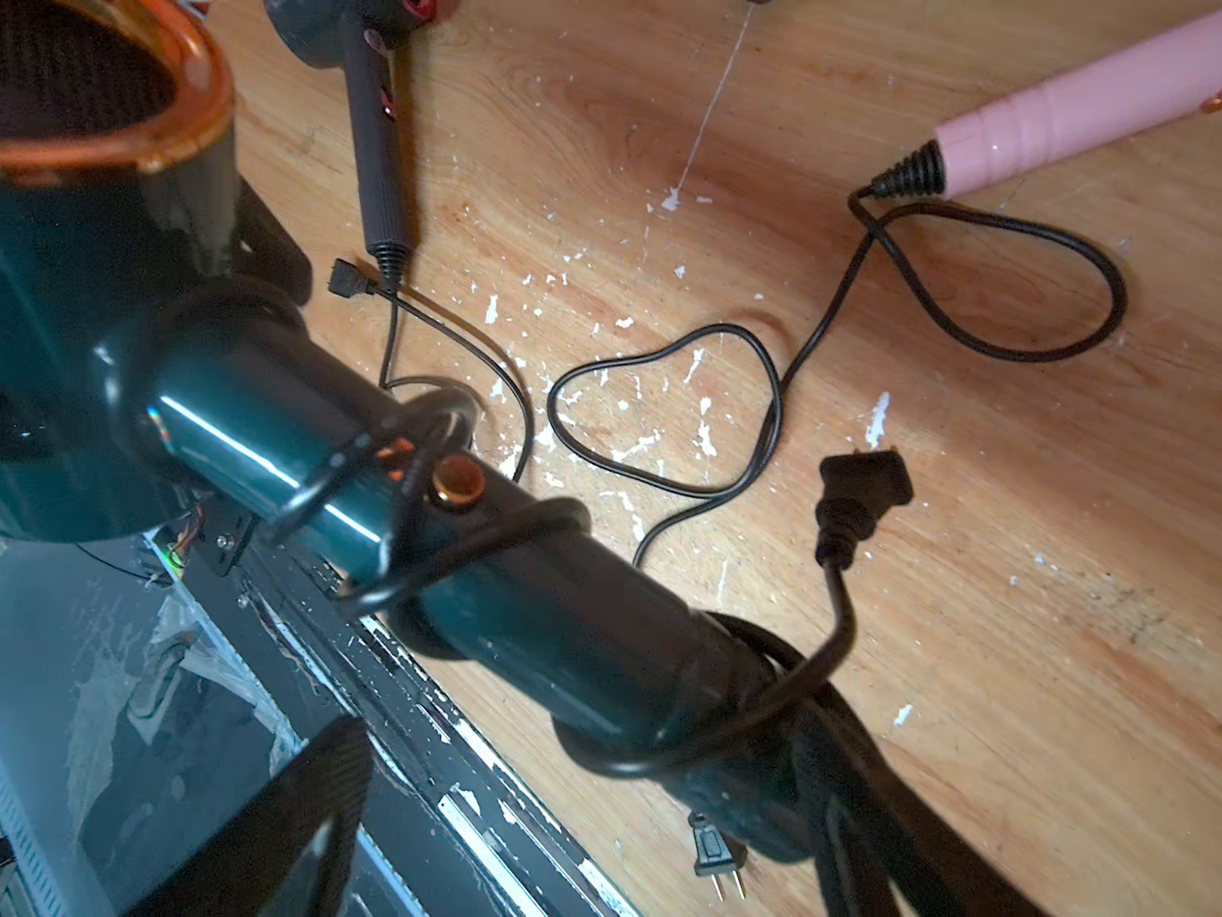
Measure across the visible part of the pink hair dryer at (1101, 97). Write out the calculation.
Actual size ≈ 3.3 cm
Endpoints: (1088, 64), (1118, 137)
Apparent size = √((1118 - 1088)² + (137 - 64)²) = 79 px
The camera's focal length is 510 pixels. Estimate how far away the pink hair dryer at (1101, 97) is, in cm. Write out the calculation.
Distance from the camera = focal length · actual size / apparent size = 510 · 3.3 / 79 = 21.3 cm
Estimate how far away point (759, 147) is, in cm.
30.7
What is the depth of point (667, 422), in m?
0.317
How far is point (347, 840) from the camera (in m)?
0.087
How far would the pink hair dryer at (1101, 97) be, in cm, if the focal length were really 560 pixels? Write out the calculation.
Distance from the camera = focal length · actual size / apparent size = 560 · 3.3 / 79 = 23.4 cm
